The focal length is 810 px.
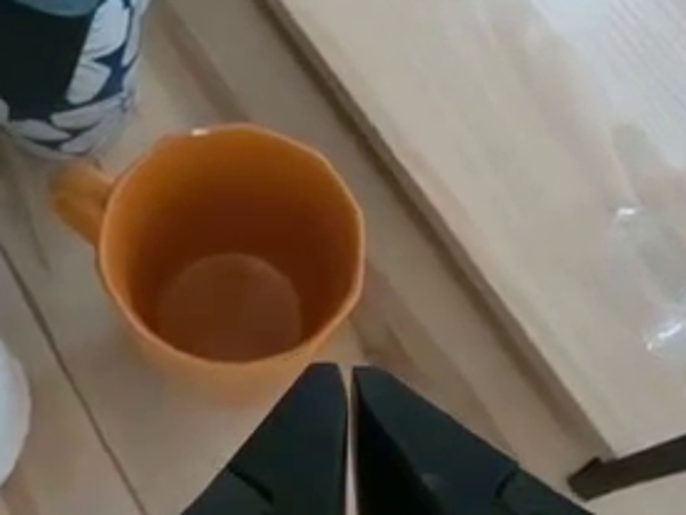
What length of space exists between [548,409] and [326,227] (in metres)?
0.134

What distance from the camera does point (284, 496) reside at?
68mm

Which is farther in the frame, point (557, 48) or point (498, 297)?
point (557, 48)

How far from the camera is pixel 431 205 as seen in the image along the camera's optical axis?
33.7cm

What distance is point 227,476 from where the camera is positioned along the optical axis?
0.236 ft

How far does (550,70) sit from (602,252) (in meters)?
0.089

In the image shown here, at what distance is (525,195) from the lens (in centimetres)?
34.3

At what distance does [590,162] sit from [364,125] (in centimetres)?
9.8

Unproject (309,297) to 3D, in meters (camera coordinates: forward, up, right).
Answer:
(0.338, -0.017, -0.015)

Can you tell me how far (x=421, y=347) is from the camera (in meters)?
0.359

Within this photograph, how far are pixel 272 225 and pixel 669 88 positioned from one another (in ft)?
0.632

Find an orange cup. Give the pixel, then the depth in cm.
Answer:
[232,264], 35.5 cm

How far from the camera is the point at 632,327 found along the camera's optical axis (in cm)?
32.8

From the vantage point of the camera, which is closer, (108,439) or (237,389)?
(237,389)

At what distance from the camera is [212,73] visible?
1.308 ft

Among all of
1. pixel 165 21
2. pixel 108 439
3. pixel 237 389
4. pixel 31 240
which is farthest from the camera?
pixel 165 21

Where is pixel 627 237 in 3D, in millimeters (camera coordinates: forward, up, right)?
(343, 8, 117)

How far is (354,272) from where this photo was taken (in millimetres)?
264
